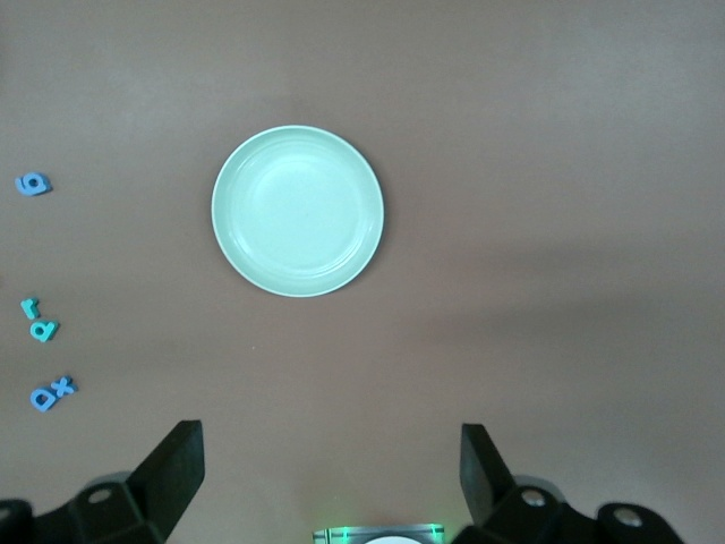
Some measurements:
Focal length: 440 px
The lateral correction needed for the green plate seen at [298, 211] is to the left.
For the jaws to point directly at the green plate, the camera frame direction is up.
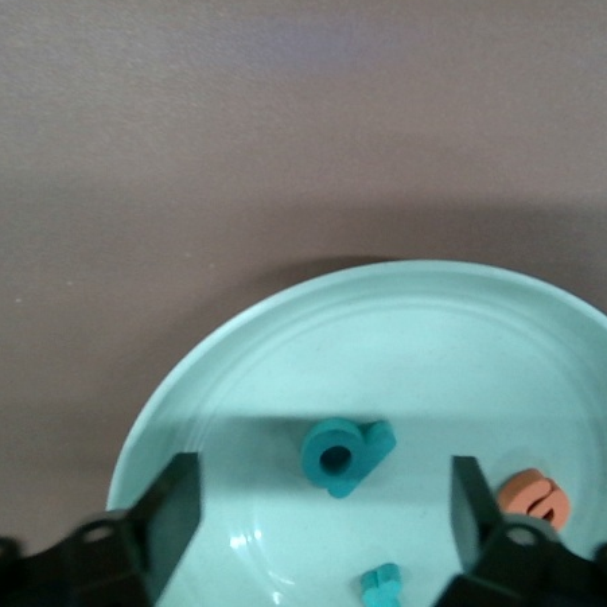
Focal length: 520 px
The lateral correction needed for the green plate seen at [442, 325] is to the right.
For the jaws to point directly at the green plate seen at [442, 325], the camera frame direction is up.
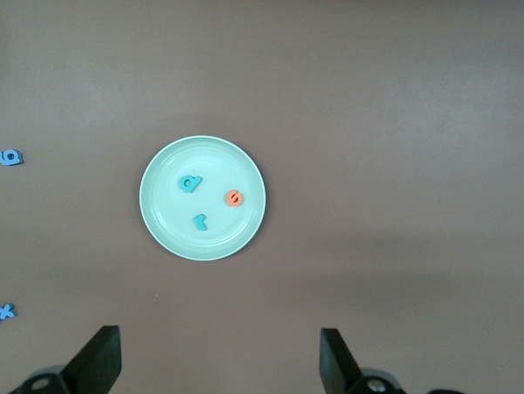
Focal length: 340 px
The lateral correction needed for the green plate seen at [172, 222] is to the left.
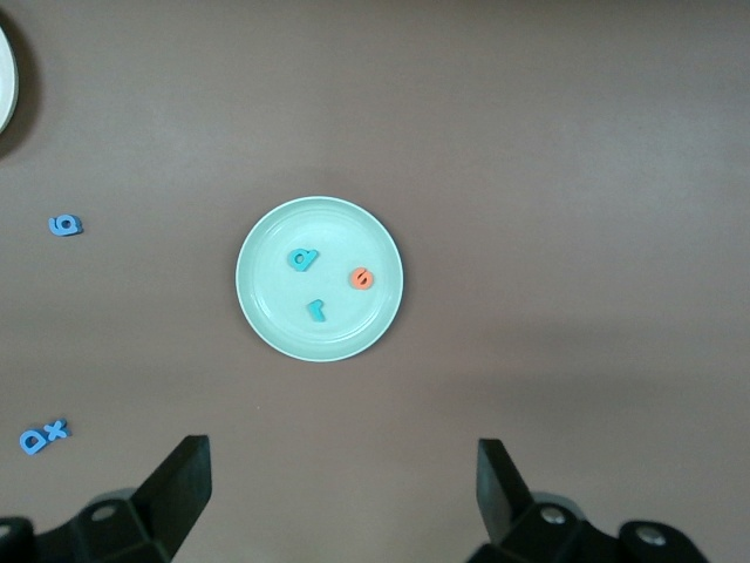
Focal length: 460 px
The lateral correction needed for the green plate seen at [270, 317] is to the left.
